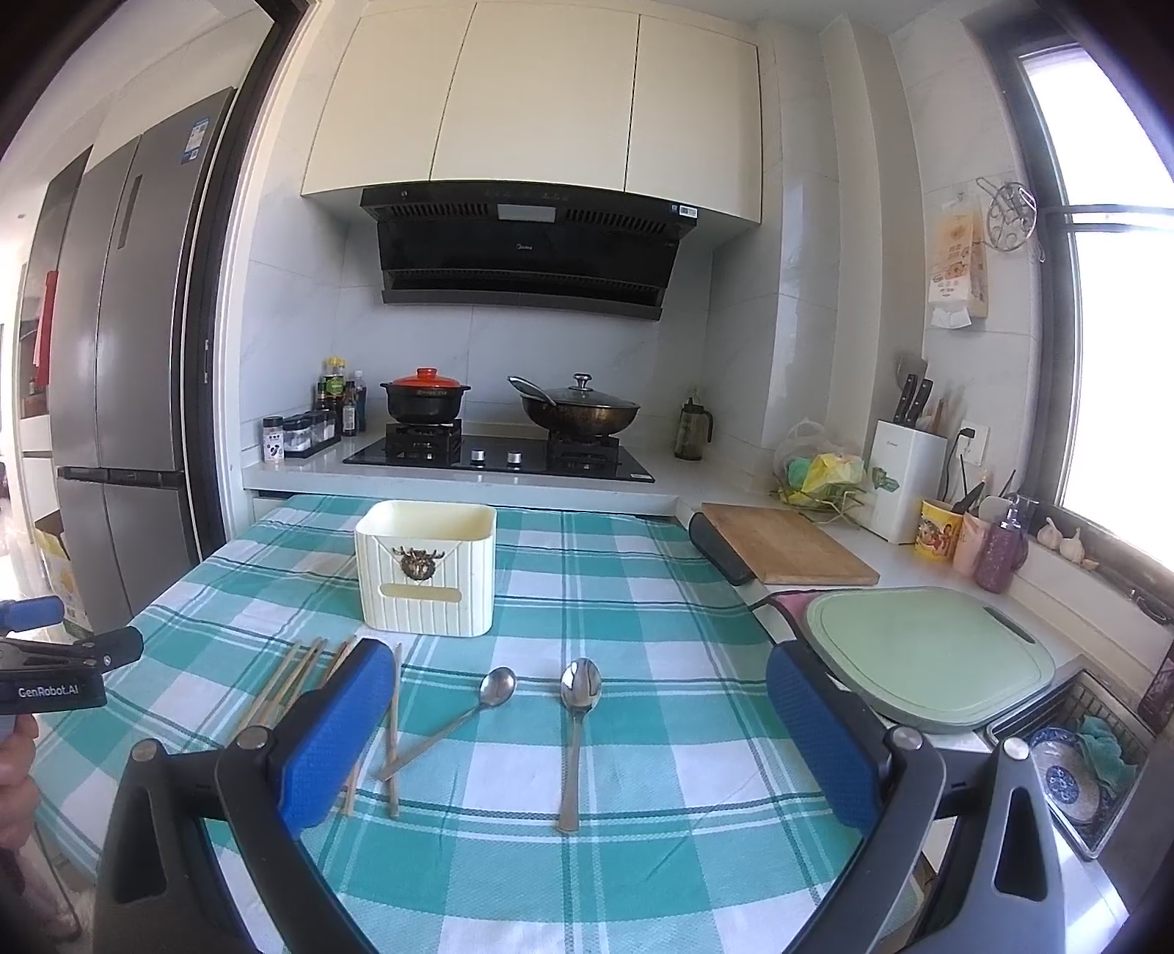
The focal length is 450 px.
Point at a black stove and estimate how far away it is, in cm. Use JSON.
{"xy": [409, 445], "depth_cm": 111.5}
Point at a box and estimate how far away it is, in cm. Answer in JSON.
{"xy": [425, 558], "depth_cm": 46.8}
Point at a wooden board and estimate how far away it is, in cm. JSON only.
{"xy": [780, 544], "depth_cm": 67.7}
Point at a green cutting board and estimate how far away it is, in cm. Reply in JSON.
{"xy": [931, 657], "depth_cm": 38.4}
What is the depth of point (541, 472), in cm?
104.1
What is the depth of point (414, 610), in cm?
48.9
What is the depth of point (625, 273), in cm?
120.7
